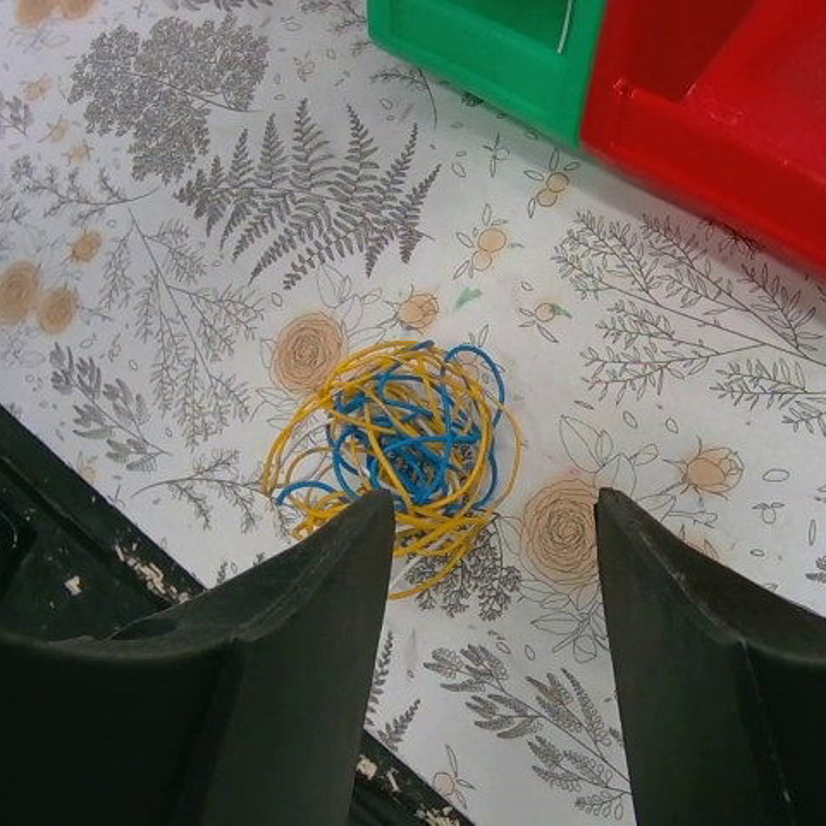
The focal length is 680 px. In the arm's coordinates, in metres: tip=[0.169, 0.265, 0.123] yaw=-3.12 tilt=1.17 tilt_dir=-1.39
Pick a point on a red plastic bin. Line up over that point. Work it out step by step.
Red plastic bin: pixel (818, 124)
Going straight down, the gripper lands at: (599, 546)
Offset right in the image ≈ 0.090 m
Offset up in the image ≈ 0.154 m
Image right, in the arm's axes = (cos(yaw), sin(yaw)) = (cos(-3.12), sin(-3.12)) = (-1.000, -0.022)
Image up, in the arm's axes = (-sin(yaw), cos(yaw)) = (0.022, -1.000)
Move = offset right × image right + offset up × image up = 0.090 × (-1.000, -0.022) + 0.154 × (0.022, -1.000) = (-0.087, -0.156) m
New position = tip + move = (0.169, 0.265) + (-0.087, -0.156) = (0.082, 0.109) m
Distance to move = √((-0.087)² + (-0.156)²) = 0.179 m
Lined up to begin with (within 0.02 m)? 0.179 ≥ 0.02, so no
